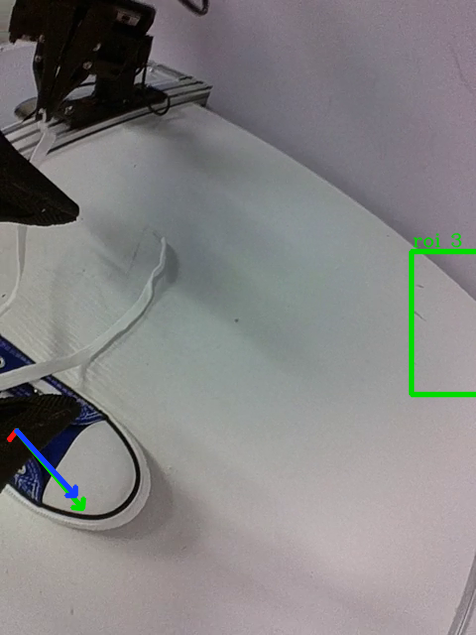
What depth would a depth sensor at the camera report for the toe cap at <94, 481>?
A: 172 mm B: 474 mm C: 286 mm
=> A
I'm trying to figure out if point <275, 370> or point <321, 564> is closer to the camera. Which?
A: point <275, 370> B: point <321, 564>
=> B
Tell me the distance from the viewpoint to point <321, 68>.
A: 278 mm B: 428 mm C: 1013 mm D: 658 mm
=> B
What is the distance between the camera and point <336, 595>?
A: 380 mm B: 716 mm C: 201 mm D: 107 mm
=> C
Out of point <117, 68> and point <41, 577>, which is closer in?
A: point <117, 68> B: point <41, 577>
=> B
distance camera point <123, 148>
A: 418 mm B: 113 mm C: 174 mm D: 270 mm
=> A
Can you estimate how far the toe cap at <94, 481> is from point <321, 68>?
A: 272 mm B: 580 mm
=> B
